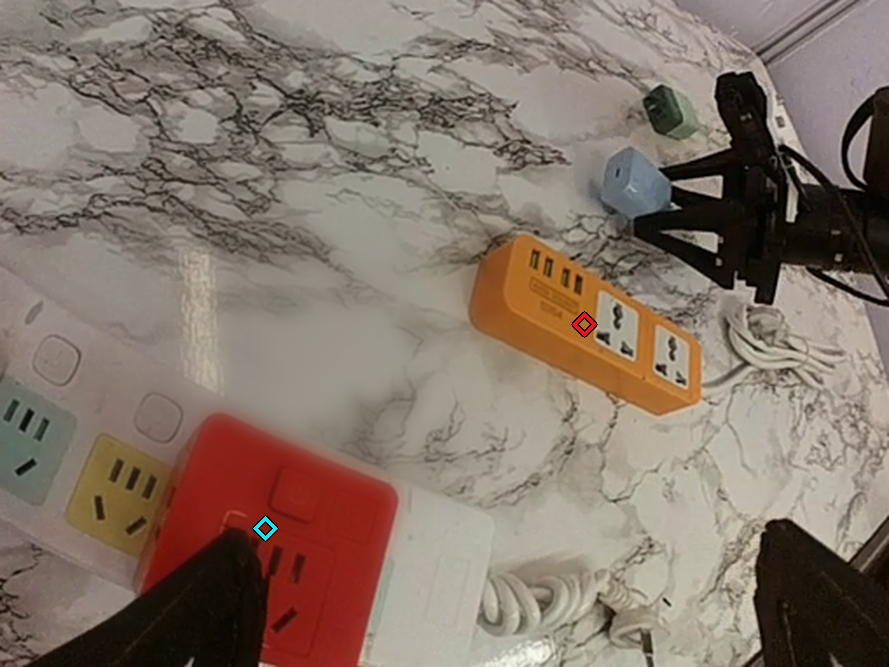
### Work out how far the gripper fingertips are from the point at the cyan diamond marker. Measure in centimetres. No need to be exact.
7

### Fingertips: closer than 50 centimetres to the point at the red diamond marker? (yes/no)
yes

